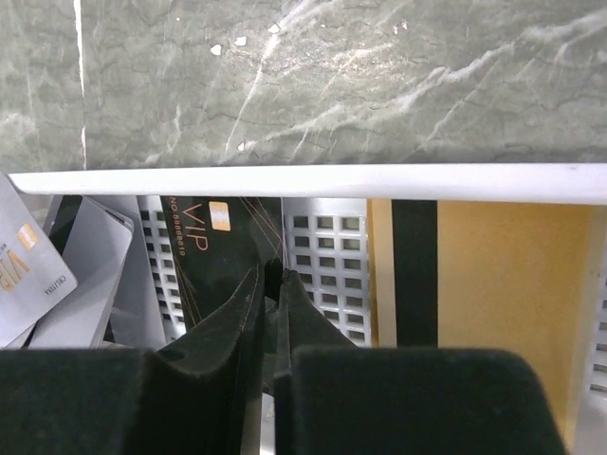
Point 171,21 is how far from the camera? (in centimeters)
15.0 centimeters

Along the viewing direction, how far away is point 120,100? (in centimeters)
17.2 centimeters

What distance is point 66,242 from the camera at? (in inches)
7.1 inches

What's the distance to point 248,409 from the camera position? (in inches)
2.9 inches

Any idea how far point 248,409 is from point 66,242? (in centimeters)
14.7 centimeters

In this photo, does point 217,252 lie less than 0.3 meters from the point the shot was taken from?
yes

